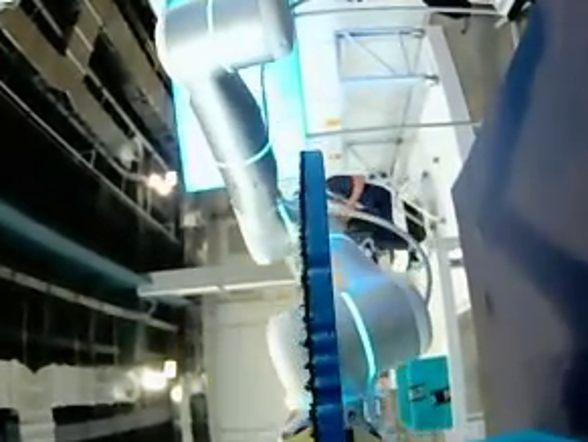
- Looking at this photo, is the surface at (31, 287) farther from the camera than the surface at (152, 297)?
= No.
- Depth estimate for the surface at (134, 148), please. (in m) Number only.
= 6.08
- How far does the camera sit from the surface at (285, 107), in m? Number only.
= 1.98
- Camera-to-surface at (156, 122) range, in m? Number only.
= 6.31
